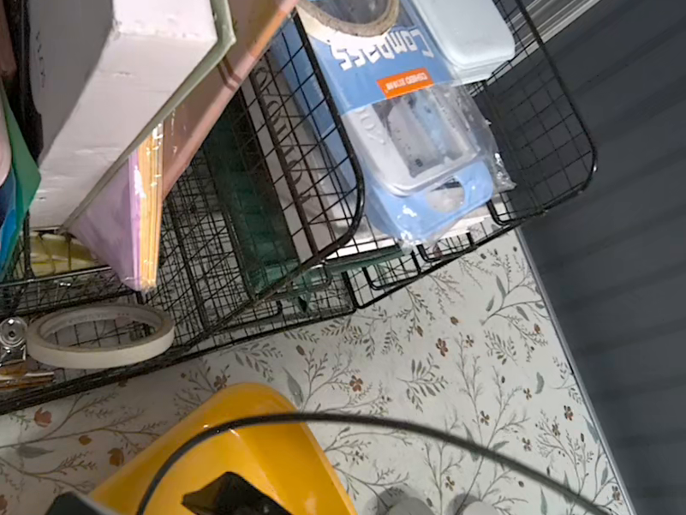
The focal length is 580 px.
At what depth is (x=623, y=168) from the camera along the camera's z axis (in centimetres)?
74.6

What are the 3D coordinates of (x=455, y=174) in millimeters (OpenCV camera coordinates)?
(58, -43, 324)

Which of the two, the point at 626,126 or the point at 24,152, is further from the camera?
the point at 626,126

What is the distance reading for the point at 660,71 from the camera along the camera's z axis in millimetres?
700

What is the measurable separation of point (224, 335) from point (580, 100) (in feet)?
1.81

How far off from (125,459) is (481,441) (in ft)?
1.19

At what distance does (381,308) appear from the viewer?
0.58 m

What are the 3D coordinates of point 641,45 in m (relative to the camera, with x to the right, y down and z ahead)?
(0.335, -0.230, 0.710)

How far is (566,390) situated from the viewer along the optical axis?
2.366 ft

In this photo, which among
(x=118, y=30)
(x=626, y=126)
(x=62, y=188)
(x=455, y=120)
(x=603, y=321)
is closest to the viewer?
(x=118, y=30)

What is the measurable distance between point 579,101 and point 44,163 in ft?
2.25

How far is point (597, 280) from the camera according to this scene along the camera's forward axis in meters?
0.78

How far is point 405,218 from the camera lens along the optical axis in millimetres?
289

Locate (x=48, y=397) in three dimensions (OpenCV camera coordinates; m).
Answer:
(-0.195, 0.086, 0.361)

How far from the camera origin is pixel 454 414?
595 millimetres

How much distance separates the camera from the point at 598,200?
2.533ft

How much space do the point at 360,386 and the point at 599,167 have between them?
433 mm

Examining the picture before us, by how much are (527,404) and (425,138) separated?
0.44m

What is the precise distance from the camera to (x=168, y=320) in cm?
36.8

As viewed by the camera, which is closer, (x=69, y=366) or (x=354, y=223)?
(x=354, y=223)

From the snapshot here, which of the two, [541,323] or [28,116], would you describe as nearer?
[28,116]

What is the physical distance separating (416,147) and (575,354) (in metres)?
0.58

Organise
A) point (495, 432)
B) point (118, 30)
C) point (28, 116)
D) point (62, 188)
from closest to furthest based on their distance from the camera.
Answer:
1. point (118, 30)
2. point (28, 116)
3. point (62, 188)
4. point (495, 432)
